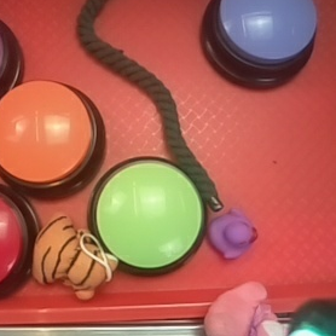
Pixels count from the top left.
Find the true width of the purple toy located at (232, 233). Reply in plain English. -> The true width of the purple toy located at (232, 233) is 3.3cm.
how wide would u say the pale green button located at (149, 213) is
Reply in plain English. -> The real-world width of the pale green button located at (149, 213) is close to 7.4cm.
With the gripper opened to 2cm, will the tiger toy located at (72, 259) fit between the fingers? Answer yes or no. -> No
